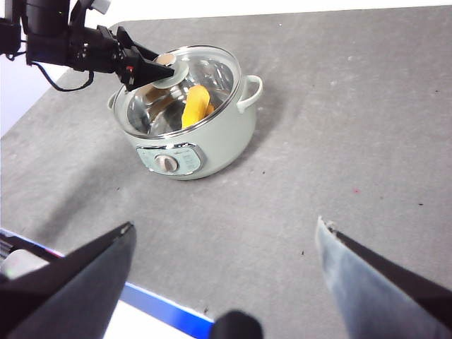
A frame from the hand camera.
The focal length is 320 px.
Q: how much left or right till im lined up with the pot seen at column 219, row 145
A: Left 2.0 cm
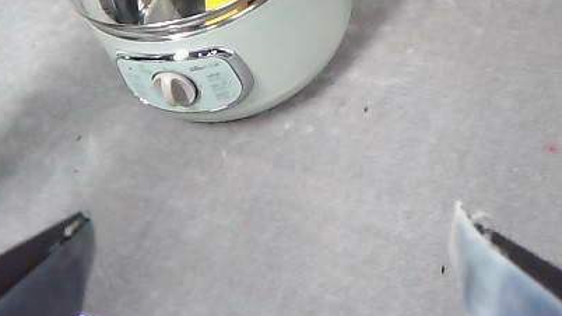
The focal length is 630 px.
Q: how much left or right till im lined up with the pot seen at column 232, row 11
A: Left 4.0 cm
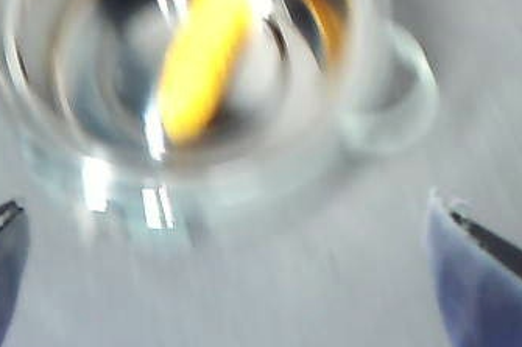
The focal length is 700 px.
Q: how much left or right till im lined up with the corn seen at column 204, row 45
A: Left 2.3 cm
